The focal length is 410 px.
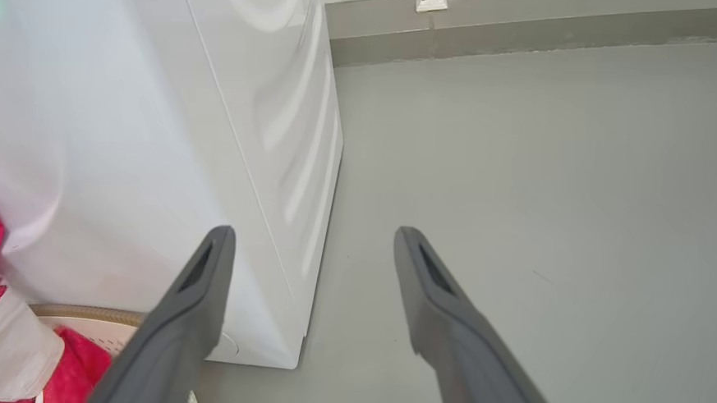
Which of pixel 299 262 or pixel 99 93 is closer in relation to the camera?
pixel 99 93

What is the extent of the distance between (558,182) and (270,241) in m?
0.483

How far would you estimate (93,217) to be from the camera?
27.4cm

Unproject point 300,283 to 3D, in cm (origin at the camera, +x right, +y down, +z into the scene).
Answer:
(-6.5, 9.1, 44.9)

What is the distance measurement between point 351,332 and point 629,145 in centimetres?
54.1

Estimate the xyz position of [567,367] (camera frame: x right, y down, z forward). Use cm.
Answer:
(21.0, 16.8, 45.1)

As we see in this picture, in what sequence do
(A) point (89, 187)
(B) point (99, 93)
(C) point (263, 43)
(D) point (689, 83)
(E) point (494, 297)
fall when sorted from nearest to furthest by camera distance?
(B) point (99, 93) → (A) point (89, 187) → (C) point (263, 43) → (E) point (494, 297) → (D) point (689, 83)

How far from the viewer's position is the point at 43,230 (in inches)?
11.58

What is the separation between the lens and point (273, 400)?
0.446m

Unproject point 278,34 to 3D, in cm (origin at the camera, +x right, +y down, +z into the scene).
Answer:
(-7.4, -15.6, 35.8)

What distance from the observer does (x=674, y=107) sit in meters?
0.756

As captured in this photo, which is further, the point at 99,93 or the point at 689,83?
the point at 689,83

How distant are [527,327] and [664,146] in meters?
0.419

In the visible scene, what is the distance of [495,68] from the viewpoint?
938mm

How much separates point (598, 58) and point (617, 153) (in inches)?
13.78

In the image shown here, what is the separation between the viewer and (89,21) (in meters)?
0.168

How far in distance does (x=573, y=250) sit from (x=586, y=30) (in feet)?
2.032

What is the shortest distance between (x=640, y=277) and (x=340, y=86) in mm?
673

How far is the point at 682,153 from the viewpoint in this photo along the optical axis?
0.667 metres

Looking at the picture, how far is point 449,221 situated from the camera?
0.616 m

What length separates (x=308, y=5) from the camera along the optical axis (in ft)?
1.542

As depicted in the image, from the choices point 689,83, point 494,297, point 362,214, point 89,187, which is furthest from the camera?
point 689,83
